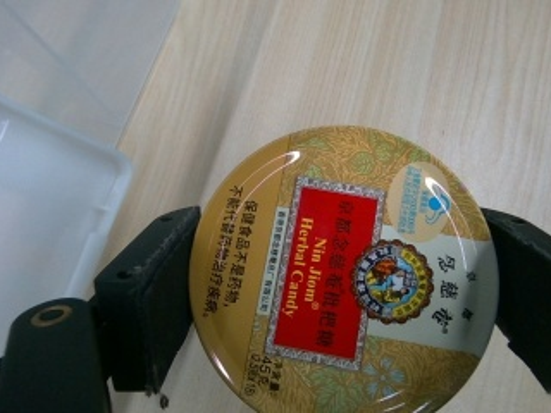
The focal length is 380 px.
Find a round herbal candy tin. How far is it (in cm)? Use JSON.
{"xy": [345, 281], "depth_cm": 7.9}
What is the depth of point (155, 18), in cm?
18.8
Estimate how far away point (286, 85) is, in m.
0.181
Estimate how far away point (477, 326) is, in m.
0.077
